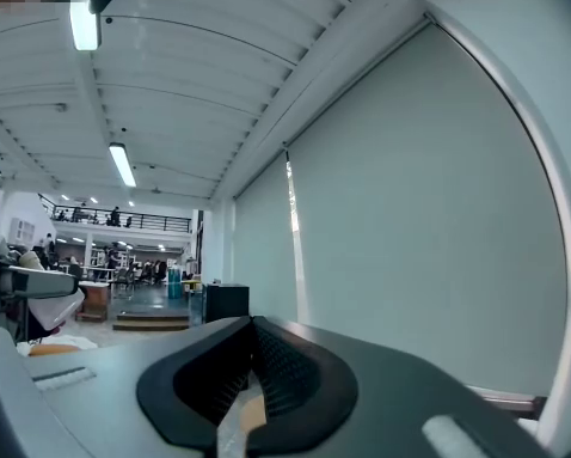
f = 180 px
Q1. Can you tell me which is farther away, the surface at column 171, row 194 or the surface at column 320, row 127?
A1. I think the surface at column 171, row 194.

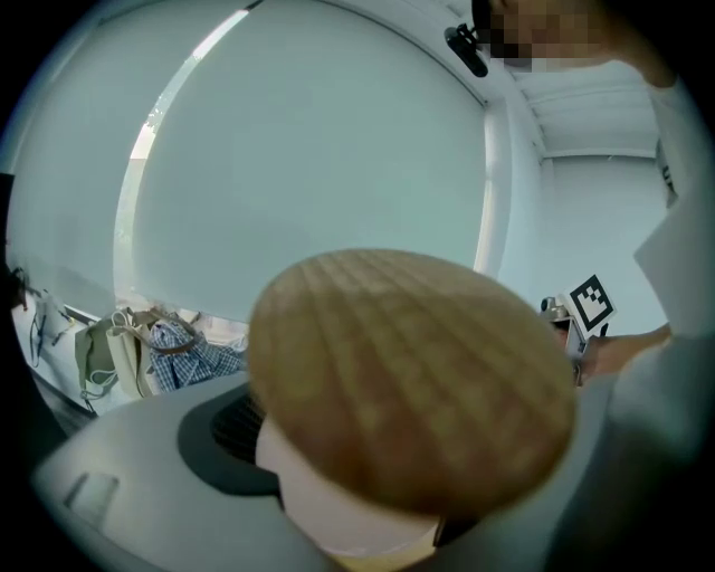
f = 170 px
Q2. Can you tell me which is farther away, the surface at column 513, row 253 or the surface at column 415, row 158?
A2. I think the surface at column 513, row 253.

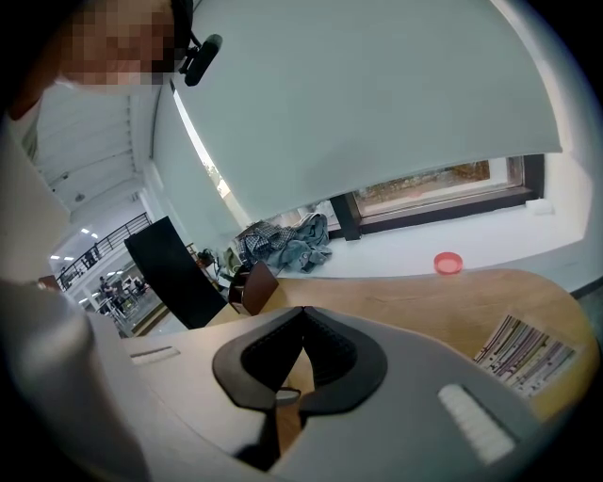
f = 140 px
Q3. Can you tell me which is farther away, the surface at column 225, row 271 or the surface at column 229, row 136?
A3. I think the surface at column 225, row 271.

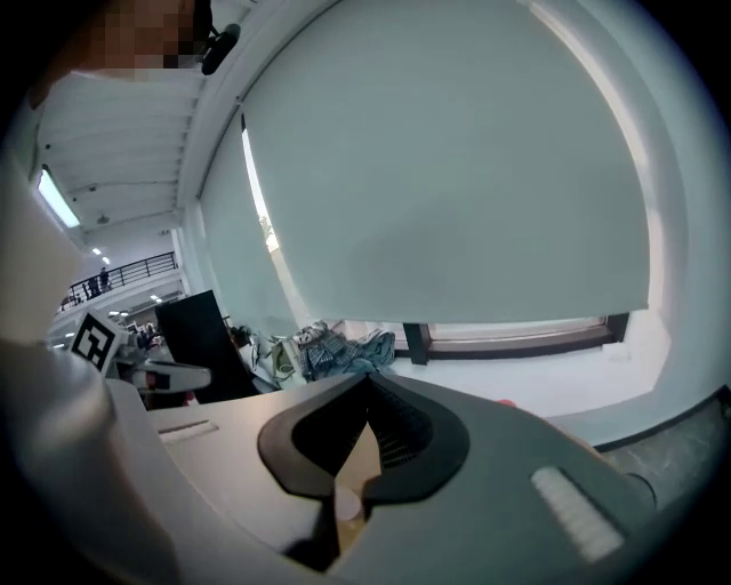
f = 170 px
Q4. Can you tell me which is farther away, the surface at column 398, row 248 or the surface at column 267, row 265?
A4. I think the surface at column 267, row 265.

